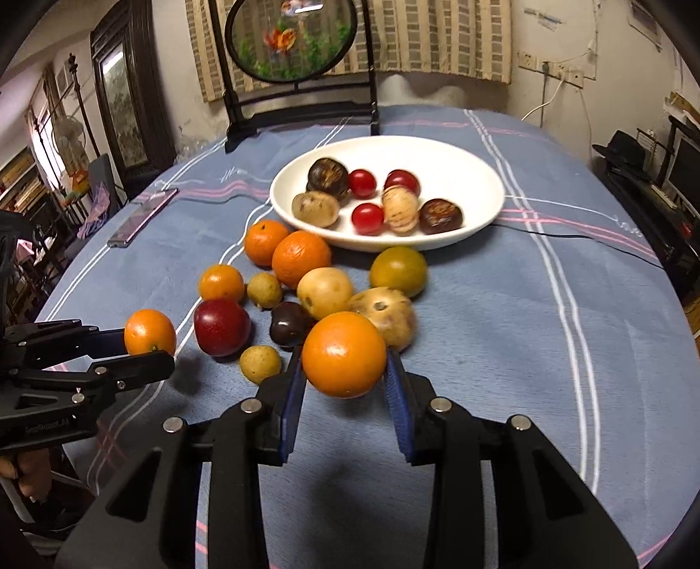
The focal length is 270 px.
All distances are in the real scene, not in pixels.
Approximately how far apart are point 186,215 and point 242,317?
26.1cm

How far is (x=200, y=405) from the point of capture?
150 millimetres

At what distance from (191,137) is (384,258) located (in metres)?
1.721

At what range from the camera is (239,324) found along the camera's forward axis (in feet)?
0.545

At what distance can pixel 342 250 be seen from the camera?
23.8 cm

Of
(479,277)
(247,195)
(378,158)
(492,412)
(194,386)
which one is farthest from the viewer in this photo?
(378,158)

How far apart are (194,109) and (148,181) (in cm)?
55.2

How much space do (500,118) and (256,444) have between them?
0.752 metres

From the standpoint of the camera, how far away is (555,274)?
0.621 ft

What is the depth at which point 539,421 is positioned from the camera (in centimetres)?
11.8

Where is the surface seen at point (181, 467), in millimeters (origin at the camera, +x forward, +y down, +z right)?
(49, 48, -44)

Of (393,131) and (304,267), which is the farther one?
(393,131)

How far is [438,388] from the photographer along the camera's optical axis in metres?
0.149

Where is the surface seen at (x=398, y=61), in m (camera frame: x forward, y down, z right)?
(0.826, -0.919, 0.201)

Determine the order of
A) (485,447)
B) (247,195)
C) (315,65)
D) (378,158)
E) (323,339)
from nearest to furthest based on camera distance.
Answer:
(485,447), (323,339), (247,195), (378,158), (315,65)

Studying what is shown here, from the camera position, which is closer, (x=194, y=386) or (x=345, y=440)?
(x=345, y=440)

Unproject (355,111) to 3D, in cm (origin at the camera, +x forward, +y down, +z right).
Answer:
(50.5, -37.7, 1.2)

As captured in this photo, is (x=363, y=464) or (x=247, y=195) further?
(x=247, y=195)

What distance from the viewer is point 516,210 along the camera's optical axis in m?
0.255

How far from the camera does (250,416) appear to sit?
0.071 m

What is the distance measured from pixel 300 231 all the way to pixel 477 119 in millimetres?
545

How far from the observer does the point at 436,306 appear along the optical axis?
7.34 inches

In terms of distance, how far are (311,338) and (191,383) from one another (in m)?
0.122
